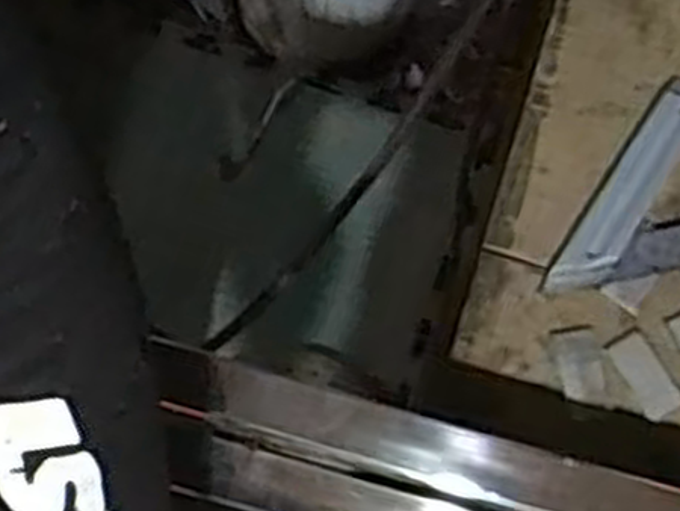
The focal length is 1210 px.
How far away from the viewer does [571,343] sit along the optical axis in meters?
0.543

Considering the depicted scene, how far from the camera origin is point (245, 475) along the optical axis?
0.502 metres

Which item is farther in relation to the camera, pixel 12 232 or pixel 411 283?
pixel 411 283

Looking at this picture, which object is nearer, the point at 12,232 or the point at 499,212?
the point at 12,232

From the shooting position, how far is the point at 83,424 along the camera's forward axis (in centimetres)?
32.8

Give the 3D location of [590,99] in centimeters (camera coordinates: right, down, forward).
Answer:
(12.0, -7.5, 57.3)

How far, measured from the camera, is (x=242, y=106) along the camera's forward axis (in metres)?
1.424

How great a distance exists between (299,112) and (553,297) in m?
0.891

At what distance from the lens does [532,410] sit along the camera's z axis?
0.539m

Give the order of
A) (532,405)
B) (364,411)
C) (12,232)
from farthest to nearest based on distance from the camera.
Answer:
(532,405)
(364,411)
(12,232)

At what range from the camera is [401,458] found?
483 mm

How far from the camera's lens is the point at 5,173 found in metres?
0.285

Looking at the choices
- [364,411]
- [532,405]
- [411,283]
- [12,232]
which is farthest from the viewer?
[411,283]

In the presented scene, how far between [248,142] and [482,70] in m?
0.287

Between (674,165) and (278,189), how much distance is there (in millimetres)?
875

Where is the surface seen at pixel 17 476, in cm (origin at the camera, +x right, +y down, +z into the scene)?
(-8.7, 5.9, 33.2)

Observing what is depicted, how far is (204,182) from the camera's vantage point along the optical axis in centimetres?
142.7

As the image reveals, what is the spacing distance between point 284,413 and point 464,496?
8.0 cm

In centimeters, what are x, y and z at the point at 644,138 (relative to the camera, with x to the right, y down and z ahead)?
(14.4, -5.5, 56.5)

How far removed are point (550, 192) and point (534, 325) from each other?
2.53 inches

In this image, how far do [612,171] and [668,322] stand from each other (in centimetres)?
7.4

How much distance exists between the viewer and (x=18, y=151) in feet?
0.934

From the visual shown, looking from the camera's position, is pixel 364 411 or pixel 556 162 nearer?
pixel 364 411
